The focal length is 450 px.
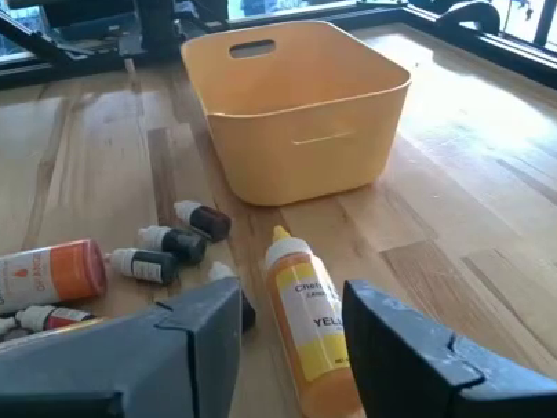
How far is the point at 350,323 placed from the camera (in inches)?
3.86

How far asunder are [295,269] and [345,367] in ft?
0.198

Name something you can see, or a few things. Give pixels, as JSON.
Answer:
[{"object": "orange tray", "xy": [304, 95]}]

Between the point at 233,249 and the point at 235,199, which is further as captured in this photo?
the point at 235,199

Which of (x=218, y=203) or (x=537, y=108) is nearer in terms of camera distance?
(x=218, y=203)

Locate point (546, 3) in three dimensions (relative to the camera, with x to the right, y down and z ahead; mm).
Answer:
(1723, -1323, 2985)

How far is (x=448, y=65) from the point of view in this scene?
0.544 meters

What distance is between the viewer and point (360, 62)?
373 mm

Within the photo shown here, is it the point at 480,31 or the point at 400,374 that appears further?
the point at 480,31

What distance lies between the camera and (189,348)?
6.6cm

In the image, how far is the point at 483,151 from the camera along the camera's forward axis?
378 millimetres

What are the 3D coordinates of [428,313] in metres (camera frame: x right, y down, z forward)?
(0.079, 0.056, 0.241)

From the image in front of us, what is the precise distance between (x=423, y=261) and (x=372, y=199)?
7.0cm

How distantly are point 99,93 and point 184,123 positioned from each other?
16.7 cm

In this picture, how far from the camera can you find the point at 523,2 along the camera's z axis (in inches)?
133.67

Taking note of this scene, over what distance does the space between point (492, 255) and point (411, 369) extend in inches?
9.13

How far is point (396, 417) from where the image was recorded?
76 mm

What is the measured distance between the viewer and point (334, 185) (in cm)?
32.4
